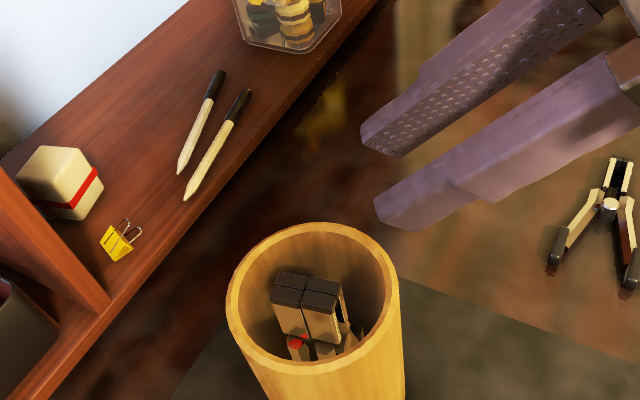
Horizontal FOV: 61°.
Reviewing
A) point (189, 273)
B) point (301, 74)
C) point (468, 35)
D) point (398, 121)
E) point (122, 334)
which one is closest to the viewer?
point (468, 35)

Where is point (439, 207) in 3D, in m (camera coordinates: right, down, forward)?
(0.046, 0.003, 0.209)

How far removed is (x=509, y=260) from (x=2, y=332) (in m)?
0.34

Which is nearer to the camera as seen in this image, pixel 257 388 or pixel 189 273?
pixel 257 388

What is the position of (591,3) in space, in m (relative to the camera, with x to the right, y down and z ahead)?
(0.092, -0.067, 0.183)

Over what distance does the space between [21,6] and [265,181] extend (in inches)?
11.92

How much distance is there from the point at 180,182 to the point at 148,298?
10.3 centimetres

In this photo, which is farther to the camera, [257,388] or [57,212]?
[57,212]

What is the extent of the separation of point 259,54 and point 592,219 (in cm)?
36.0

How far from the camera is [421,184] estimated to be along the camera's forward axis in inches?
7.92

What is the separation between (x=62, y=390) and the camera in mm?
377

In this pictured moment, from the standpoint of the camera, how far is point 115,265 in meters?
0.41

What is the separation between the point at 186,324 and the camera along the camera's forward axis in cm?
39.8

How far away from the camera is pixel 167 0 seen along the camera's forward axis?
0.69 metres

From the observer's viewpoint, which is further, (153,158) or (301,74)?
(301,74)

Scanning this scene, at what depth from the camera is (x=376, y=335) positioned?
239 mm

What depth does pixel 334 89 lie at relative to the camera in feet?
1.81

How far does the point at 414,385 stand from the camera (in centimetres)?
34.4

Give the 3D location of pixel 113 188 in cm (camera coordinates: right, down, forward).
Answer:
(-18.0, -1.0, 47.2)

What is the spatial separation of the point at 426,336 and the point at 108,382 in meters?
0.22

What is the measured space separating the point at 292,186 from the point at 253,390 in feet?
0.59

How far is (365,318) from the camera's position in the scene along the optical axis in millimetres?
340

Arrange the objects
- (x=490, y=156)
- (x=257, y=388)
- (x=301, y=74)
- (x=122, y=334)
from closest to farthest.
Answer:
(x=490, y=156) < (x=257, y=388) < (x=122, y=334) < (x=301, y=74)
